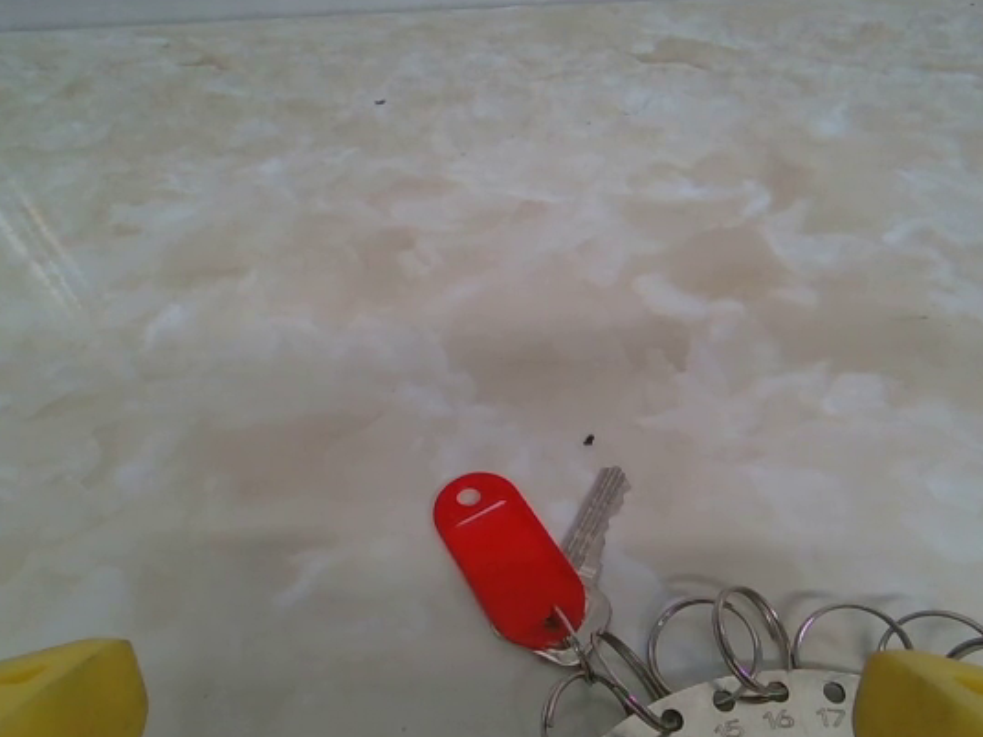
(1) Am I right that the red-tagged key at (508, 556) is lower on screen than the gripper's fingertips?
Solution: No.
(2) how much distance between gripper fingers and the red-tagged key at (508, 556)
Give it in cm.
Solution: 7.5cm.
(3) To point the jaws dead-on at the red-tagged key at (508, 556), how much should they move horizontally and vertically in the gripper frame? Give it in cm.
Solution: Right by 0.3cm and down by 3.1cm.
